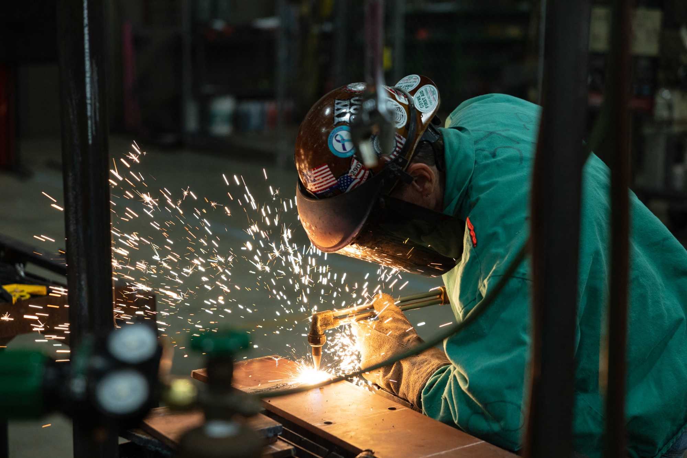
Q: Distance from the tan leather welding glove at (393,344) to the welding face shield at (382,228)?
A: Roughly 0.24 m
